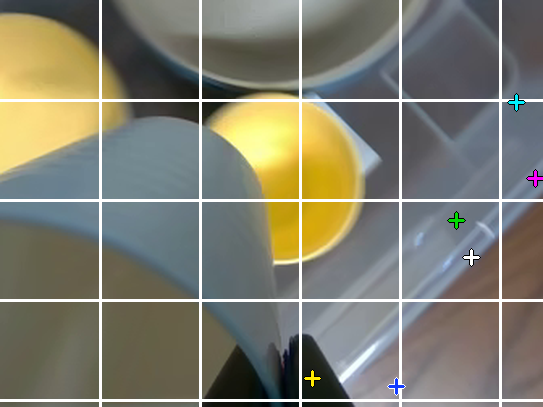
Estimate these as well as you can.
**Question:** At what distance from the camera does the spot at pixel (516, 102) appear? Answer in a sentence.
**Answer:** It's 35.7 cm away.

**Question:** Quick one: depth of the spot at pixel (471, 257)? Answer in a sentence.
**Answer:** The depth is 35.2 cm.

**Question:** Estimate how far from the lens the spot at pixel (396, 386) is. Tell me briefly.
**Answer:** Roughly 34.7 cm from the viewpoint.

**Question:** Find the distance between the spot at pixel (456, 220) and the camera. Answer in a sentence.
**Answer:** The spot at pixel (456, 220) sits about 35.2 cm away.

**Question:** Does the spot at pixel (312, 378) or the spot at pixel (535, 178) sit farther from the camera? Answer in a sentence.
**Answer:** I'd go with the spot at pixel (535, 178).

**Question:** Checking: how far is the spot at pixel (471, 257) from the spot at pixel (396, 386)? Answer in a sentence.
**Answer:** I'd say 9.8 cm.

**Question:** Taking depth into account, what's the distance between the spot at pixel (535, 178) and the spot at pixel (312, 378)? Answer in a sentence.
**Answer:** It comes to 33.0 cm.

